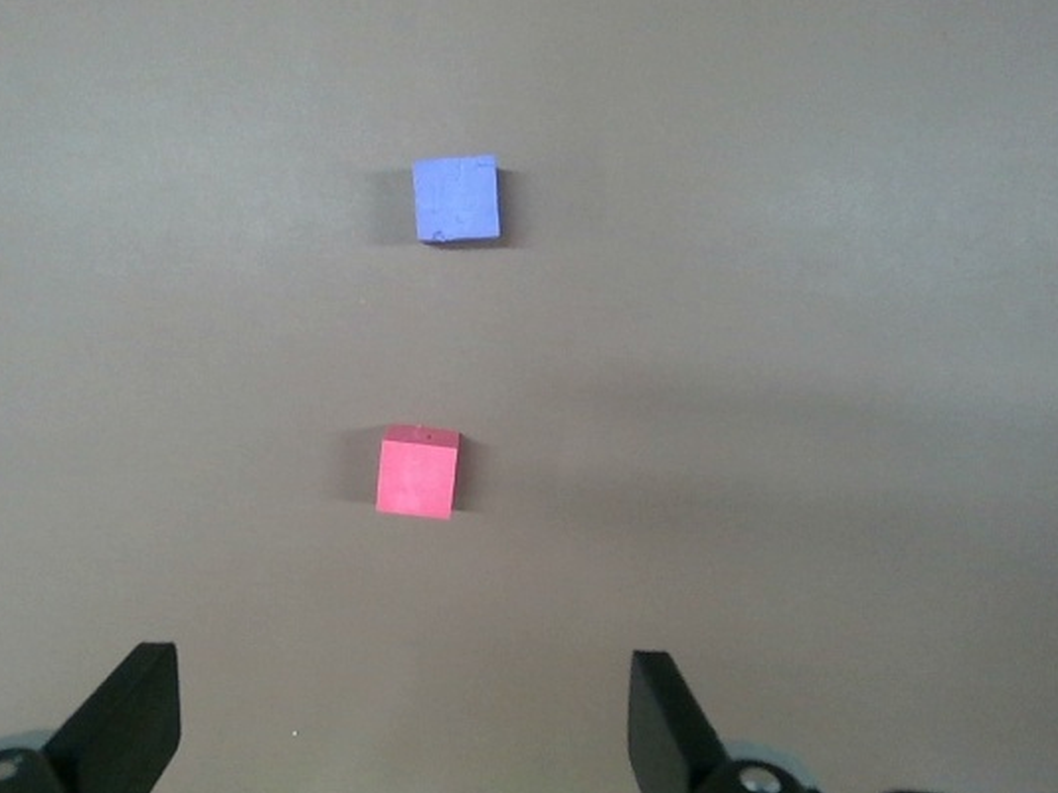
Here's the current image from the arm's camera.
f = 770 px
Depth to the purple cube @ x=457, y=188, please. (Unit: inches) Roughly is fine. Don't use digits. Twenty-two inches.
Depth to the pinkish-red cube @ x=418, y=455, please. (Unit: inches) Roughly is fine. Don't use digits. Twenty-four inches.
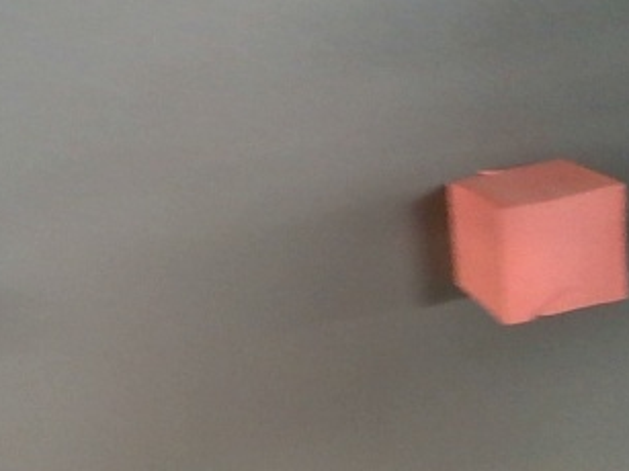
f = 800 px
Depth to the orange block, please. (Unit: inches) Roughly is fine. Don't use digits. Fourteen inches.
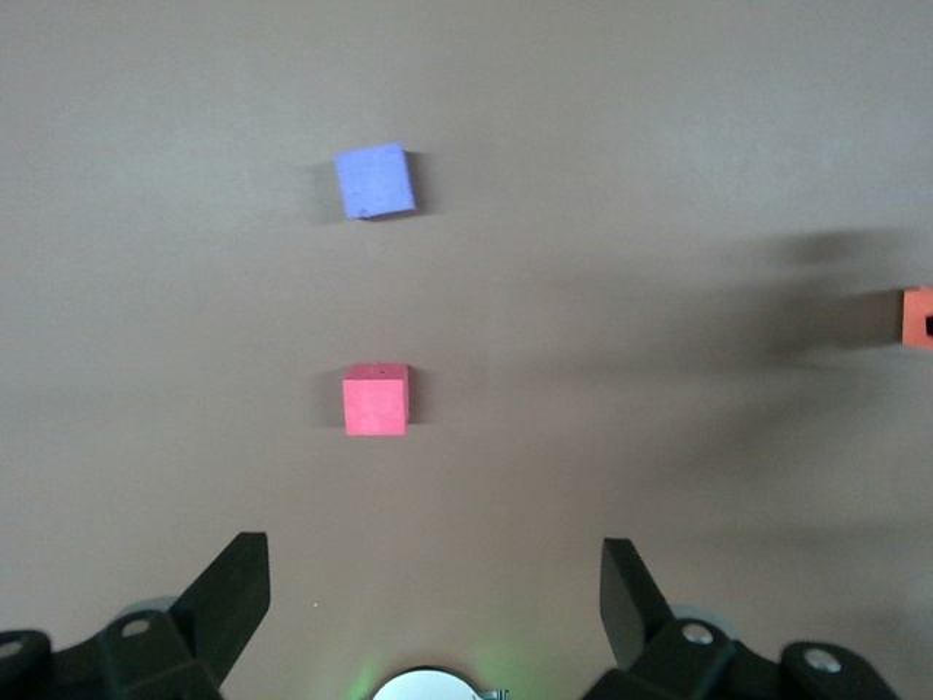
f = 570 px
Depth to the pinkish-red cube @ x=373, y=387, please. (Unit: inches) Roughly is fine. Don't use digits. Twenty-two inches.
